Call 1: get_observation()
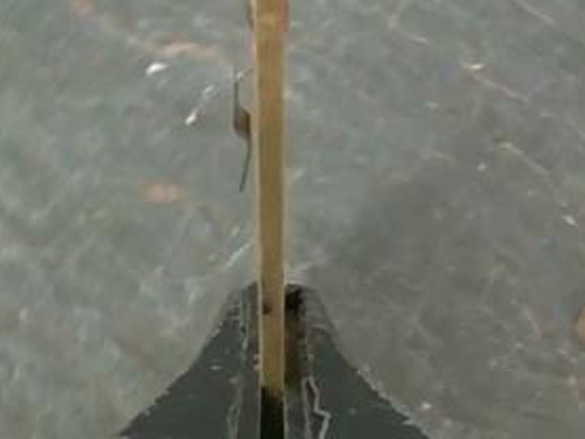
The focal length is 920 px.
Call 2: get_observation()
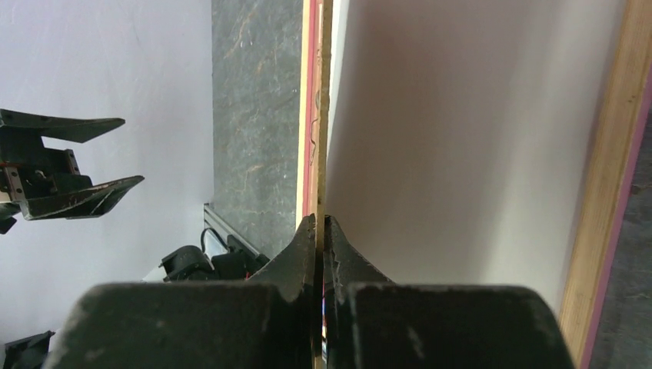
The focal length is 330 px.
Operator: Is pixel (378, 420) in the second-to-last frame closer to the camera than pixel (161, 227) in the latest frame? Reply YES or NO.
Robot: YES
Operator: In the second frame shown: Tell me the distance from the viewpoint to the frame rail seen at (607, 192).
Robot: 7.7 inches
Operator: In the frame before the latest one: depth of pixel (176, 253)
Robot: 20.1 inches
